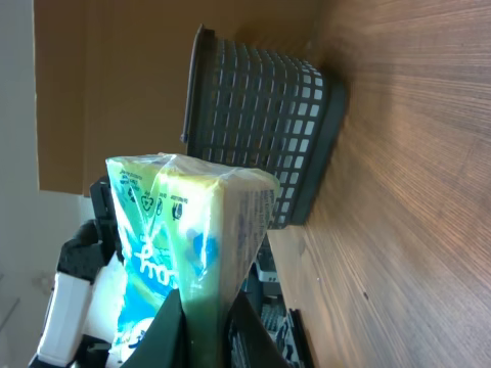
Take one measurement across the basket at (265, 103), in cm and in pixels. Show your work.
Real size ≈ 28.5 cm
Opposite edges: (186, 109), (328, 158)
Size in the image = sqrt((328 - 186)^2 + (158 - 109)^2) = 150 px
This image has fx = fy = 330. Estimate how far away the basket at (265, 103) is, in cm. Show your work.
Distance from the camera = focal length * real size / size in the image = 330 * 28.5 / 150 = 62.7 cm
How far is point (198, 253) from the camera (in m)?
0.075
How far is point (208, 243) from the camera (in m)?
0.074
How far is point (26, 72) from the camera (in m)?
2.272
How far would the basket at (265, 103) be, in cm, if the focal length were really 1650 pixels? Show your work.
Distance from the camera = focal length * real size / size in the image = 1650 * 28.5 / 150 = 313.5 cm
